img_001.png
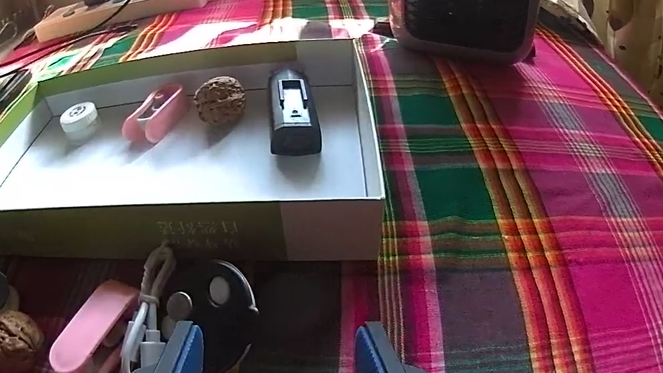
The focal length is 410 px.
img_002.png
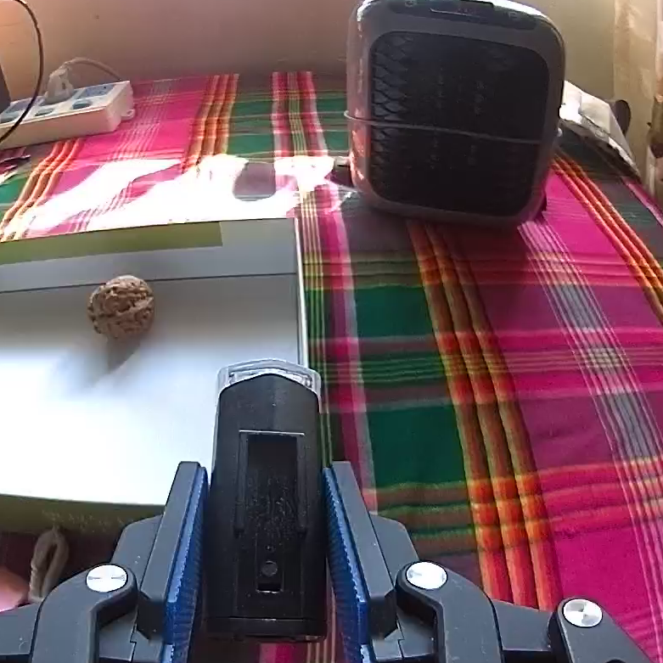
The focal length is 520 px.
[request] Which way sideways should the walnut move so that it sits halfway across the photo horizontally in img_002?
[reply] right
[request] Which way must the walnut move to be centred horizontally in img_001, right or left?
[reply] right
